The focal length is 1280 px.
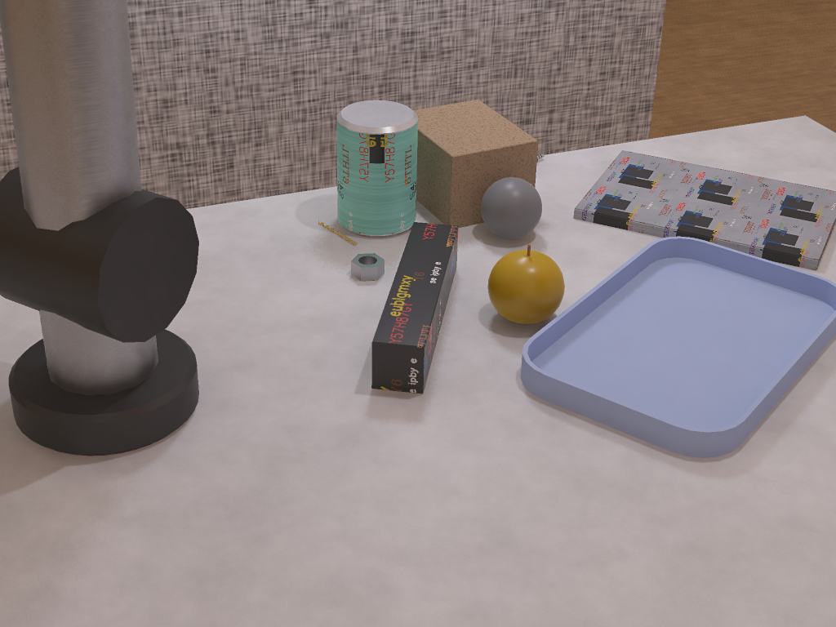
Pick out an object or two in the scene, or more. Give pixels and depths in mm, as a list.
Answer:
- ball (511, 207): 1158 mm
- box (468, 158): 1178 mm

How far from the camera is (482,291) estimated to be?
1.108m

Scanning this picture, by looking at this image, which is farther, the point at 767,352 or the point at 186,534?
the point at 767,352

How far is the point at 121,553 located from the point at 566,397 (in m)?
0.342

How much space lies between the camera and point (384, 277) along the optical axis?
1.126 metres

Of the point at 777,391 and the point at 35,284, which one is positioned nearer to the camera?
the point at 35,284

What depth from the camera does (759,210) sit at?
123.4cm

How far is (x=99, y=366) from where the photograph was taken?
88.7cm

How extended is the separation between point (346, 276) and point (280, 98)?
20.39 inches

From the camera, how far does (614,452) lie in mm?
912

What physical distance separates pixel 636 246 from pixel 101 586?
60.9cm

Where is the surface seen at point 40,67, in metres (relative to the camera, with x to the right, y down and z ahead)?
(-0.230, -0.150, 0.779)

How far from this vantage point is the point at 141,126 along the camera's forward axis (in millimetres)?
1525

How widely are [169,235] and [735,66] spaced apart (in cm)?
351.6

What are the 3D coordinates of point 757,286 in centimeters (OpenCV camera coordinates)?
(29.7, -2.3, 111.9)

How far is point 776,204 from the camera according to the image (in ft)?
4.086

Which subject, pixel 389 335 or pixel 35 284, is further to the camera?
pixel 389 335

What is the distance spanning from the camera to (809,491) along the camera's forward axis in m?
0.878
